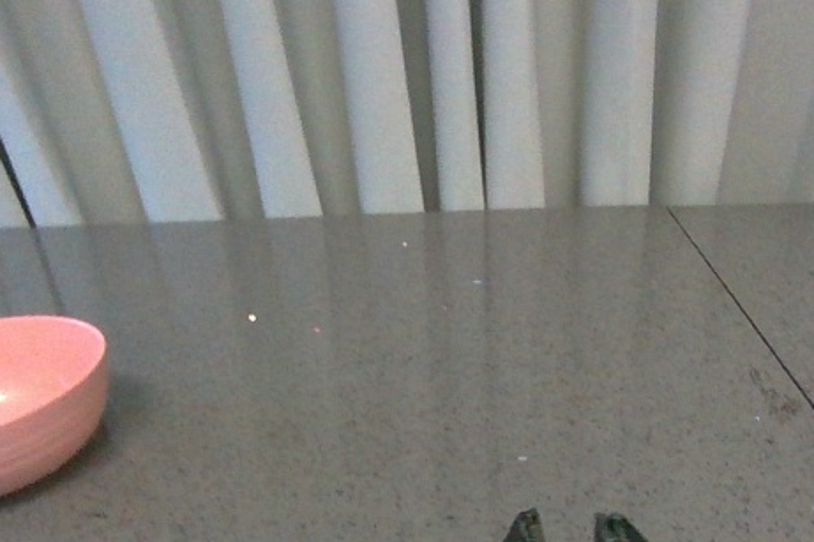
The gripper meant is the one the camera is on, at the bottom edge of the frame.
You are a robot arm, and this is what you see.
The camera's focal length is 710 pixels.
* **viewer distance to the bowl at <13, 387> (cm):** 41.7
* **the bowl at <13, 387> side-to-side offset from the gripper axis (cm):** left by 29.2
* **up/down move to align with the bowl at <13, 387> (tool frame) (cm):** down by 14.8
